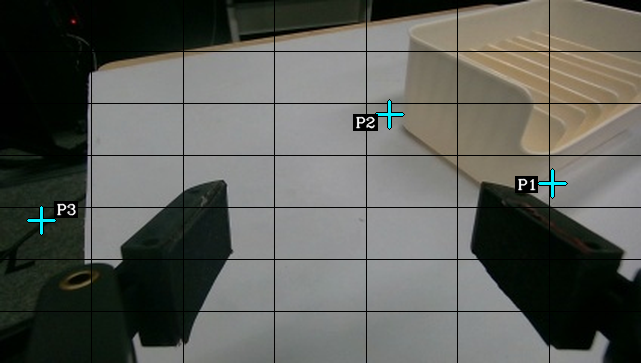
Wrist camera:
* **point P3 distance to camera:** 1.091 m
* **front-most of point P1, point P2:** point P1
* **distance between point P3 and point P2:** 1.268 m
